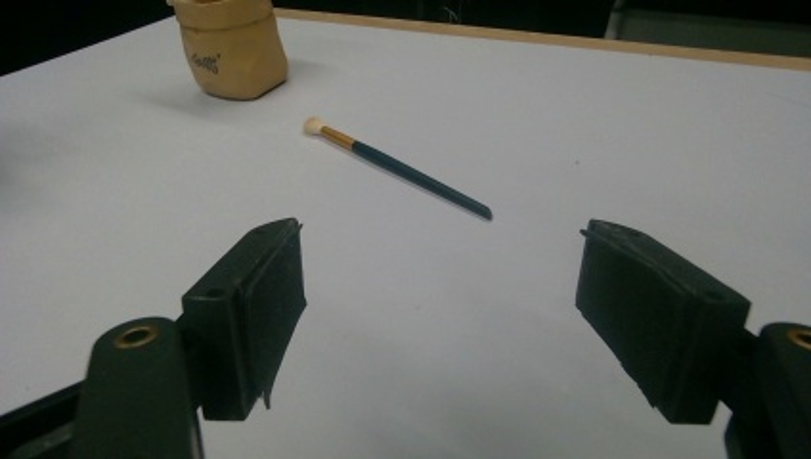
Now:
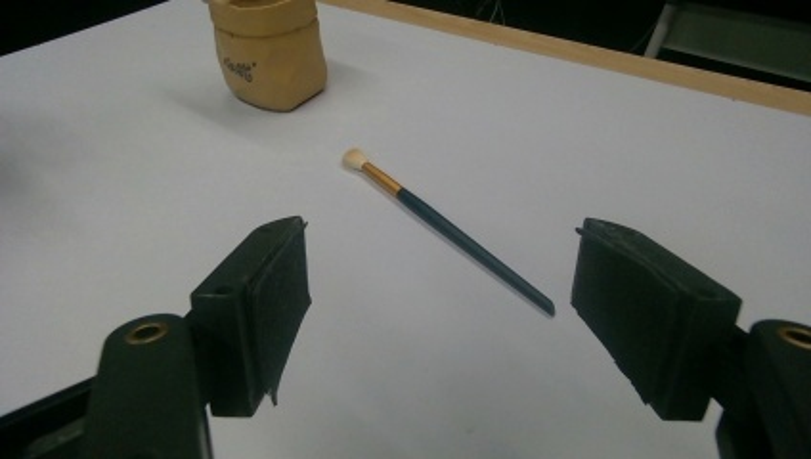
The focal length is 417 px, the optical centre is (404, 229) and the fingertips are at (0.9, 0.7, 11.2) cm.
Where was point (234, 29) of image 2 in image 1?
[198, 25]
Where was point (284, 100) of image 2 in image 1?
[248, 88]
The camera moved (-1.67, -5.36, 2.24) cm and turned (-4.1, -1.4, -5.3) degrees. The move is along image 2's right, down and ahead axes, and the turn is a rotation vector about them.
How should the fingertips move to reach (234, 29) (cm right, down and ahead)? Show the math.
Same point in image 1: (198, 25)
Lens distortion: small
Corrected for the turn = (198, 25) rotated by (4.1, 1.4, 5.3) degrees = (224, -29)
Shift in y = -29 − 29 = -58 px
Pixels from centre = -29 − 229 = -258 px
Depth = (focal length × move down − pixels from centre × move ahead) ÷ shift = (417 × (-5.36) − (-258) × 2.24) ÷ (-58) = (-2235.12 − (-577.92)) ÷ (-58) = -1657.2 ÷ (-58) = 28.6 cm
Right of the camera ≈ -11.8 cm
Down from the camera ≈ -13.8 cm
From the fingertips = (right, down, depth) − fingertips = (-11.8, -13.8, 28.6) − (0.9, 0.7, 11.2) = (-12.7, -14.5, 17.4) cm
Between the fingers? no
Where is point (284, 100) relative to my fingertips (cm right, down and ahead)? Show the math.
Same point in image 1: (248, 88)
Lens distortion: small
Corrected for the turn = (248, 88) rotated by (4.1, 1.4, 5.3) degrees = (271, 41)
Shift in y = 41 − 100 = -59 px
Pixels from centre = 41 − 229 = -188 px
Depth = (focal length × move down − pixels from centre × move ahead) ÷ shift = (417 × (-5.36) − (-188) × 2.24) ÷ (-59) = (-2235.12 − (-421.12)) ÷ (-59) = -1814 ÷ (-59) = 30.7 cm
Right of the camera ≈ -9.0 cm
Down from the camera ≈ -9.6 cm
From the fingertips = (right, down, depth) − fingertips = (-9.0, -9.6, 30.7) − (0.9, 0.7, 11.2) = (-9.9, -10.3, 19.5) cm
Between the fingers? no
